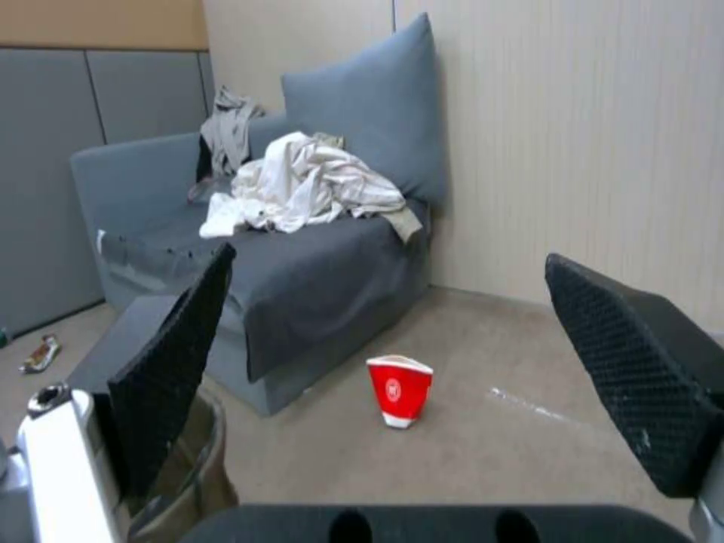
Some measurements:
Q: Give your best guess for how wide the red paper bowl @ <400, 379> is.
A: 0.125 meters
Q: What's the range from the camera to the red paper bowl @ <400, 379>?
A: 0.787 meters
